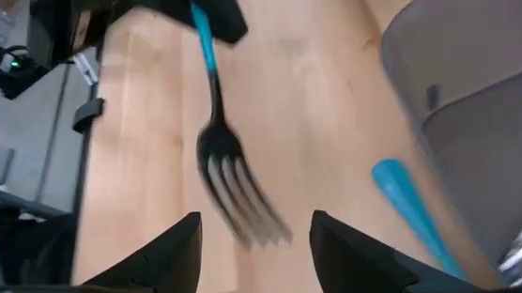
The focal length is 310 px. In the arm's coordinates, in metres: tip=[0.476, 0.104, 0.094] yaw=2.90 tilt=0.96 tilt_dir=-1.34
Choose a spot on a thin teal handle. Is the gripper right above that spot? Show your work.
Thin teal handle: at (200, 18)
Where the gripper would land: (338, 262)
Gap right in the picture ~ -0.016 m
Gap up in the picture ~ 0.095 m
Picture right, in the arm's axes = (cos(yaw), sin(yaw)) = (cos(2.90), sin(2.90)) = (-0.971, 0.239)
Picture up, in the arm's axes = (-sin(yaw), cos(yaw)) = (-0.239, -0.971)
Move = gap right * picture right + gap up * picture up = -0.016 * (-0.971, 0.239) + 0.095 * (-0.239, -0.971) = (-0.007, -0.096) m
New position = tip + move = (0.476, 0.104) + (-0.007, -0.096) = (0.469, 0.008) m
Distance to move = sqrt((-0.007)**2 + (-0.096)**2) = 0.096 m
Lined up (within 0.02 m)? 0.096 >= 0.02, so no
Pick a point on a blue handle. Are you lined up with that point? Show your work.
Blue handle: at (390, 172)
Where the gripper would land: (338, 262)
Gap right in the picture ~ 0.039 m
Gap up in the picture ~ 0.048 m
Picture right, in the arm's axes = (cos(yaw), sin(yaw)) = (cos(2.90), sin(2.90)) = (-0.971, 0.239)
Picture up, in the arm's axes = (-sin(yaw), cos(yaw)) = (-0.239, -0.971)
Move = gap right * picture right + gap up * picture up = 0.039 * (-0.971, 0.239) + 0.048 * (-0.239, -0.971) = (-0.049, -0.037) m
New position = tip + move = (0.476, 0.104) + (-0.049, -0.037) = (0.427, 0.067) m
Distance to move = sqrt((-0.049)**2 + (-0.037)**2) = 0.061 m
Lined up (within 0.02 m)? 0.061 >= 0.02, so no
